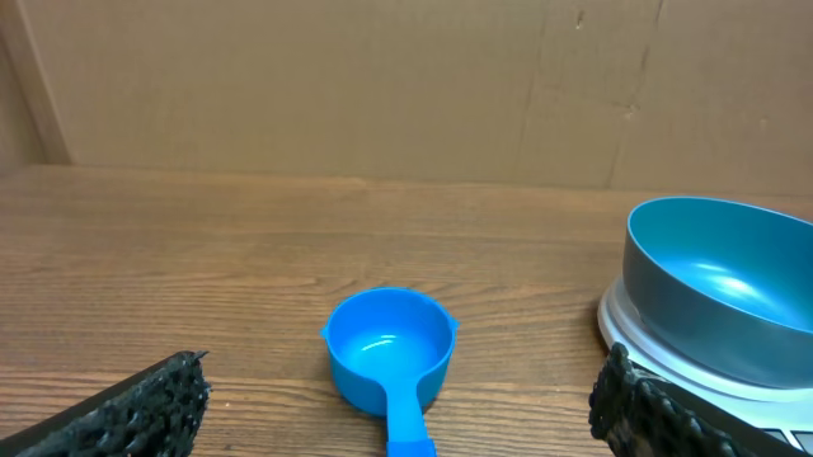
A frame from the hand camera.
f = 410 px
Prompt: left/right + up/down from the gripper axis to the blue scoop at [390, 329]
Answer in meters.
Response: It's 0.013 meters to the left and 0.140 meters down.

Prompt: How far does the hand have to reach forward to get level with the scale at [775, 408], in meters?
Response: 0.114 meters along the approach axis.

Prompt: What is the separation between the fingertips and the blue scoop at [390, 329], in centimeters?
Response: Distance is 23.2 centimeters.

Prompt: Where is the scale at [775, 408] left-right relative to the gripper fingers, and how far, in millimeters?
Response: 235 millimeters to the right, approximately.

